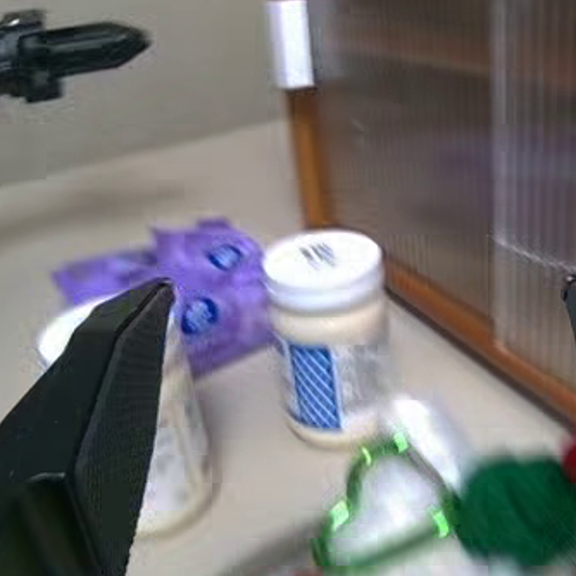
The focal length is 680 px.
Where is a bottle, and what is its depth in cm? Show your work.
Pixel: (325, 275)
Edges: (320, 232), (342, 445)
Size in pixels = √((342 − 320)² + (445 − 232)²) = 214 px
True size ≈ 10.2 cm
Depth = focal length × true size ÷ size in pixels = 680 × 10.2 ÷ 214 = 32.4 cm
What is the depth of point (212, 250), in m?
0.40
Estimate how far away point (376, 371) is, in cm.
31.4
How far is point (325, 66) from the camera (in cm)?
44.0
